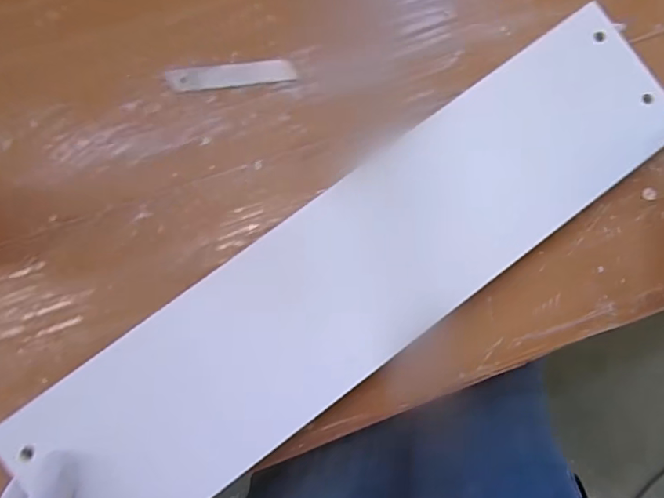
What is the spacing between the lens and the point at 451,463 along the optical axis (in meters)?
0.44

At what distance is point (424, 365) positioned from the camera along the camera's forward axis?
1.262 ft

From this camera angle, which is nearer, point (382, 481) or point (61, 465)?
point (61, 465)

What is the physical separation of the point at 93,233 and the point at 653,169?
453mm

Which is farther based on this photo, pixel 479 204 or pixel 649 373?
pixel 649 373

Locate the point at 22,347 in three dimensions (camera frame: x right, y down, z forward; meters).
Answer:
(-0.230, 0.076, 0.406)

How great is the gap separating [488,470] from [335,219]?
266 millimetres

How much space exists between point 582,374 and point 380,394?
90.3 cm

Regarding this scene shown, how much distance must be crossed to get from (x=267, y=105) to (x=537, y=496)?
1.334ft

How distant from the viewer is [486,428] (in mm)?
441

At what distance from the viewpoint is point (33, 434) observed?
1.210ft

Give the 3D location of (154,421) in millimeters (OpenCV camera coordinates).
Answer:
(-127, 126, 373)

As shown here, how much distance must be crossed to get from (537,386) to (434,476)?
130 millimetres

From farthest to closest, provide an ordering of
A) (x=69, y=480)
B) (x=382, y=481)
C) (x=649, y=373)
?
(x=649, y=373)
(x=382, y=481)
(x=69, y=480)

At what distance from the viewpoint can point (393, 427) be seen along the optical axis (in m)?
0.45

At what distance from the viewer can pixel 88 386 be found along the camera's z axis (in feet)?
1.22

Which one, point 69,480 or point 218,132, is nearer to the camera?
point 69,480

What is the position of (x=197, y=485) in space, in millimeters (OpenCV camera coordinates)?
(-96, 170, 362)

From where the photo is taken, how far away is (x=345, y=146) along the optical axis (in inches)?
16.32

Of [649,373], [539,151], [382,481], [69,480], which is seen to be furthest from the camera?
[649,373]

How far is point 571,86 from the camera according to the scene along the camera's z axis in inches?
15.82

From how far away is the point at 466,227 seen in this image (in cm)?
38.1

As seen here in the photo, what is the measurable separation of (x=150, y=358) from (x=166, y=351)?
0.01m
